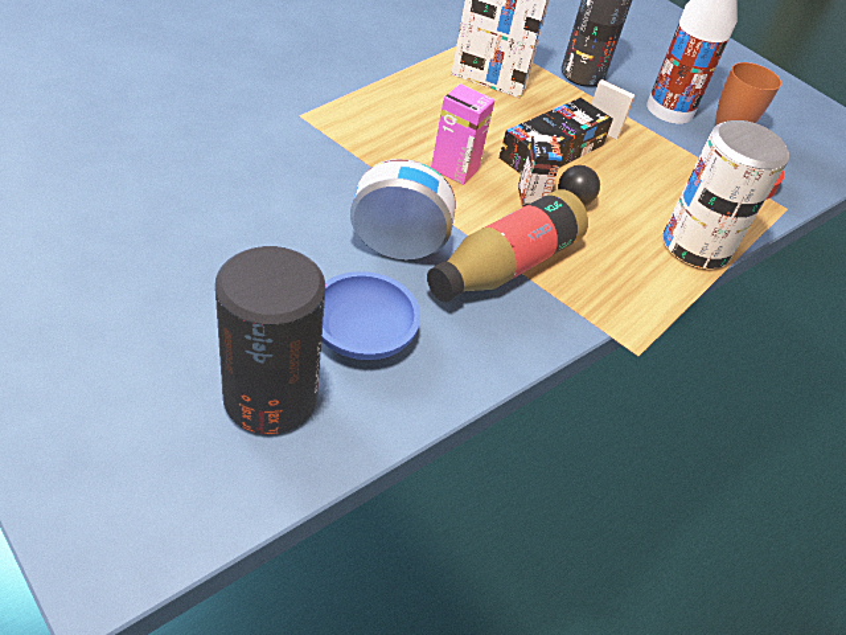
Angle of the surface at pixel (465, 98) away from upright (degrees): 88
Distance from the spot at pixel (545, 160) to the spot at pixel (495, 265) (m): 0.136
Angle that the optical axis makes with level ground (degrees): 47
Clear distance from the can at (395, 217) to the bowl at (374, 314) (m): 0.041
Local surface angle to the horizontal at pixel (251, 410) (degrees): 90
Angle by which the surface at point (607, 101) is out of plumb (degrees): 0
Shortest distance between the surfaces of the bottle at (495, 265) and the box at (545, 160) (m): 0.018
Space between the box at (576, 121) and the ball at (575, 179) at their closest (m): 0.024
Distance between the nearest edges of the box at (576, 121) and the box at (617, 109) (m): 0.013
